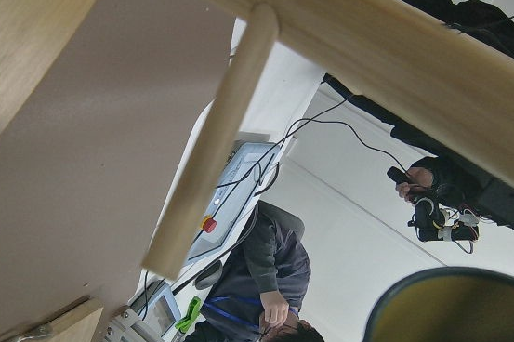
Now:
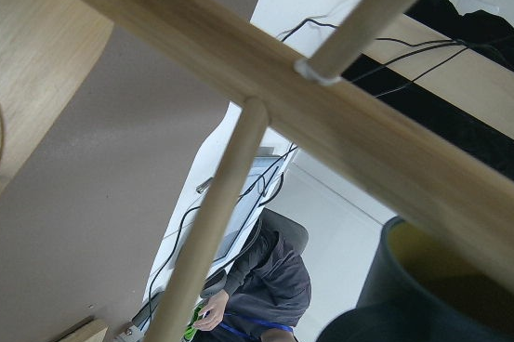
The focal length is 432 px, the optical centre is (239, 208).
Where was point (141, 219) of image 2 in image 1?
[137, 193]
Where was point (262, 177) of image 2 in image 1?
[258, 163]
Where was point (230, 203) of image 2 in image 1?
[238, 112]
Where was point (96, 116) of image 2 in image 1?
[90, 72]
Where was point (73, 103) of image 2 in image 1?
[67, 55]
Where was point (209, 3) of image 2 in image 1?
out of view
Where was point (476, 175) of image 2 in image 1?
[506, 68]
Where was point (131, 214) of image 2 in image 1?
[127, 186]
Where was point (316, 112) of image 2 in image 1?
[331, 12]
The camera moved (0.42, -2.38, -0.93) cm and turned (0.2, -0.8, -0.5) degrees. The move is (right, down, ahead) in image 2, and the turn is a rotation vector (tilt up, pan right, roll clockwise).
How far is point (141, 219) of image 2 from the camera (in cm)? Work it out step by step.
Same point in image 1: (137, 193)
Lens distortion: small
With the camera's turn undone = (137, 193) rotated by (-0.2, 0.8, 0.5) degrees = (143, 194)
Parallax in y = 194 - 219 = -25 px
Pixels from centre = 194 - 208 = -14 px
Depth = (focal length * move down - pixels from centre * move ahead) / parallax = (432 * (-2.38) - (-14) * (-0.93)) / (-25) = (-1028.16 - 13.02) / (-25) = -1041.18 / (-25) = 41.6 cm
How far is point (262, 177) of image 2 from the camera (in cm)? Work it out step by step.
Same point in image 1: (258, 163)
Lens distortion: small
With the camera's turn undone = (258, 163) rotated by (-0.2, 0.8, 0.5) degrees = (264, 165)
Parallax in y = 165 - 177 = -12 px
Pixels from centre = 165 - 208 = -43 px
Depth = (focal length * move down - pixels from centre * move ahead) / parallax = (432 * (-2.38) - (-43) * (-0.93)) / (-12) = (-1028.16 - 39.99) / (-12) = -1068.15 / (-12) = 89.0 cm
